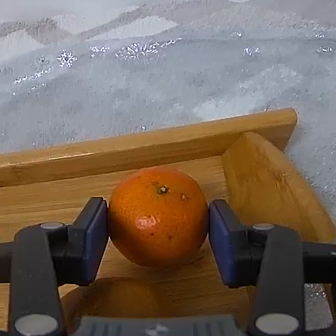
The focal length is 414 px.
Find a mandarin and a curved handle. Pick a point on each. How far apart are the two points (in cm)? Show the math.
Mandarin: at (158, 224), depth ~ 13.2 cm
Curved handle: at (274, 186), depth ~ 17.3 cm
Difference in the image plane ~ 5.1 cm
Depth difference = 17.3 - 13.2 = 4.1 cm
Straight-line distance = sqrt(difference in the image plane**2 + depth difference**2) = sqrt(5.1**2 + 4.1**2) = 6.5 cm
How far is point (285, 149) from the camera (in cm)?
23.3
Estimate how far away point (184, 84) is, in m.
0.30
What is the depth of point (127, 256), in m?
0.14
